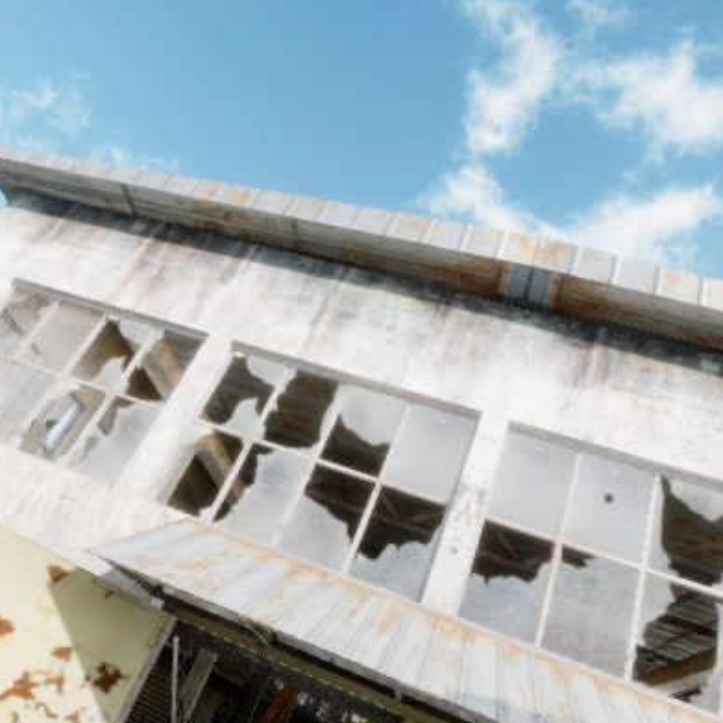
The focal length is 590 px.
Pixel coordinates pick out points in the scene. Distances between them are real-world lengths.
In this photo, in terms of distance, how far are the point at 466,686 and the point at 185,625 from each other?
3611 mm

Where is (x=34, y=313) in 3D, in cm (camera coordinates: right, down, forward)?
(-646, -91, 1156)

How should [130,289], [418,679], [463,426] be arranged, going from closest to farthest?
[418,679] < [130,289] < [463,426]

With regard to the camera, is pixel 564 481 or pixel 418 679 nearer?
pixel 418 679

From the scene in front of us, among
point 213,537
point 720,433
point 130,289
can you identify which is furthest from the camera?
point 130,289

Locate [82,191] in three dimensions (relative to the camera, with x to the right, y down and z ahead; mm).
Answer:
(-4890, -2932, 10457)

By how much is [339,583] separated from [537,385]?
374 cm

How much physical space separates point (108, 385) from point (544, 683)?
12181 millimetres

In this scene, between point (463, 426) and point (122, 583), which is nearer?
point (122, 583)

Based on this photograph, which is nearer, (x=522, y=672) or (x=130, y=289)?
(x=522, y=672)

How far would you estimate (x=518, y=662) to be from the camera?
217 inches

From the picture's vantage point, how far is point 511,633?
76.6 ft

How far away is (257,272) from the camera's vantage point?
945cm

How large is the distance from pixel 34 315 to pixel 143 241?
3.39m

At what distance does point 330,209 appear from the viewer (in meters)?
9.27

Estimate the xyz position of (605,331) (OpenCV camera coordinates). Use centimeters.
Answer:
(340, -38, 845)

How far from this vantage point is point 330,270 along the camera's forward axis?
370 inches

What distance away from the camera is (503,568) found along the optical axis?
58.9 ft

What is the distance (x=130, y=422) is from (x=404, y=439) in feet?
24.2

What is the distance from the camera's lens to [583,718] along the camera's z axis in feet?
15.6

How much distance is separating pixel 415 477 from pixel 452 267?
750cm

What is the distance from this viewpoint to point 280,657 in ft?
19.9

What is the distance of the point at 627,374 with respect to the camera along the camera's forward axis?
8.02m
